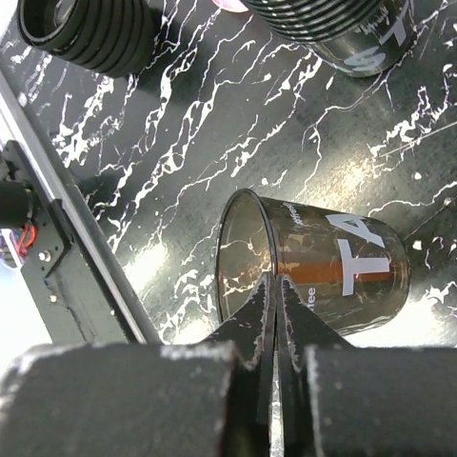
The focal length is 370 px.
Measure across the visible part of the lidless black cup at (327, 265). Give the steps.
Physical size ≈ 11.3 cm
Edges: (217, 252), (408, 276)
Apparent size = sqrt((408 - 217)^2 + (276 - 252)^2) = 193 px
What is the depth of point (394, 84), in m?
0.271
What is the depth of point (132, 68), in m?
0.382
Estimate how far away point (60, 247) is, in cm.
45.6
